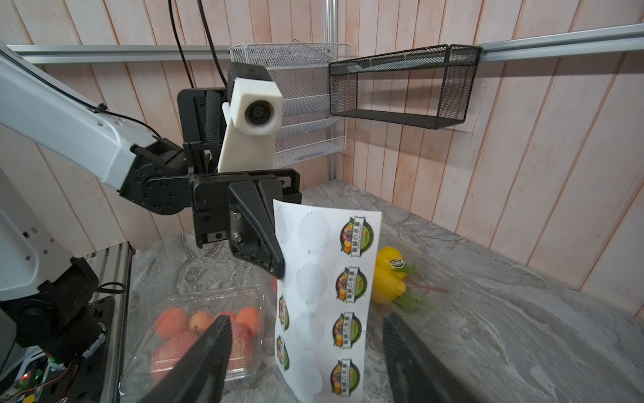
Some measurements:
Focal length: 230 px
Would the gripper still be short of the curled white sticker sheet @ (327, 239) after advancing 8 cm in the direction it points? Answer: no
